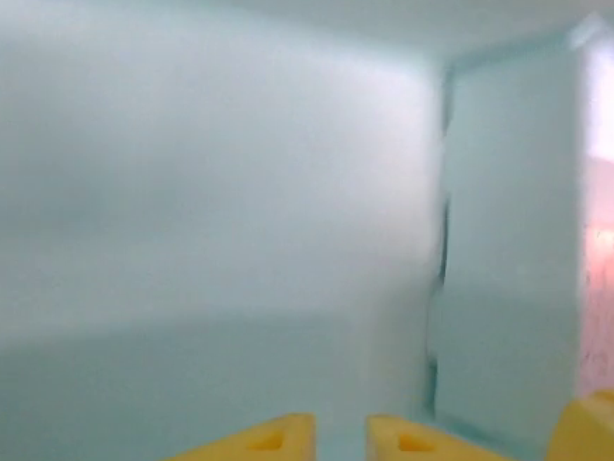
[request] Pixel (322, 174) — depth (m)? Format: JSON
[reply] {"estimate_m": 0.177}
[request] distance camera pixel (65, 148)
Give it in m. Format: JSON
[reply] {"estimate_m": 0.141}
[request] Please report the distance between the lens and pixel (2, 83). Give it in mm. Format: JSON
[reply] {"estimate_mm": 142}
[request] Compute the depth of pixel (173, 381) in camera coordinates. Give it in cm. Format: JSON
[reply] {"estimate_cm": 12.2}
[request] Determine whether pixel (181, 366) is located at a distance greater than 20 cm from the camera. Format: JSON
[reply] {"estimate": false}
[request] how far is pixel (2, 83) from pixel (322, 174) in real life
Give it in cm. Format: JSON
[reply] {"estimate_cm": 9.1}
